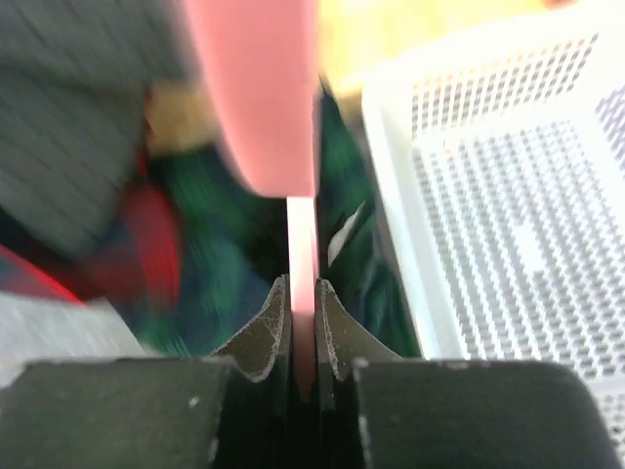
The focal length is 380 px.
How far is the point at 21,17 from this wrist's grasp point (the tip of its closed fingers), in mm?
191

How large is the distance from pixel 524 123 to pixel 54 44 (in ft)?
1.368

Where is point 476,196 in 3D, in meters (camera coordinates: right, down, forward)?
(0.172, -0.040, 0.395)

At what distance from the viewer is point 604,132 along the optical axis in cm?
38.5

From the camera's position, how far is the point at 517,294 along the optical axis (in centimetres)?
36.7

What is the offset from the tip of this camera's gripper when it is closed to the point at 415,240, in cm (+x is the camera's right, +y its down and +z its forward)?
(9.2, -1.6, 17.9)

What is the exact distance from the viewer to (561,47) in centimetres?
33.2

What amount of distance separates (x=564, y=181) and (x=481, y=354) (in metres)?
0.194

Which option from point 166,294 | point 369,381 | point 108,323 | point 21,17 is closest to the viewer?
point 369,381

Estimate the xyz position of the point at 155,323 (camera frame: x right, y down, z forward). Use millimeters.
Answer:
(-162, 92, 398)

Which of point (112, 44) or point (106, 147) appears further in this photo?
point (106, 147)

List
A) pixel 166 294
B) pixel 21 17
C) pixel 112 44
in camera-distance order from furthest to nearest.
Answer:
pixel 166 294
pixel 112 44
pixel 21 17

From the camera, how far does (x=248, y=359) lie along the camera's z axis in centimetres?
7.6

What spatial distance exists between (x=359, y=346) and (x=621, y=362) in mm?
383

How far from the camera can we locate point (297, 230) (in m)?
0.115

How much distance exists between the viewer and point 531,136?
0.399 metres

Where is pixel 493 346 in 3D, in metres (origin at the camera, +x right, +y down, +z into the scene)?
(0.175, 0.106, 0.362)

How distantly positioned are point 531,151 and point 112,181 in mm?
403

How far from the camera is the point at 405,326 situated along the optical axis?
371mm

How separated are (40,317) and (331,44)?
19.31 inches

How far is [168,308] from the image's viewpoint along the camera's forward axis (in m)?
0.396

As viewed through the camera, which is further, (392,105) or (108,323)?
(108,323)

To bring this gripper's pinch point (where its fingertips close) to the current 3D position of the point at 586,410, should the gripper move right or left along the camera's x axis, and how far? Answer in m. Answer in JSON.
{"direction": "right", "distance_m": 0.025}

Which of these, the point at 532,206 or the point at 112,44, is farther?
the point at 532,206

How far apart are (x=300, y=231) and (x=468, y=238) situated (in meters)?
0.317

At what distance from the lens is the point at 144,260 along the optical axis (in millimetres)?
382

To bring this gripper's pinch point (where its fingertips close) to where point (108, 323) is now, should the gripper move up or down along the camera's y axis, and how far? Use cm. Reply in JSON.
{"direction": "down", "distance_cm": 8.3}
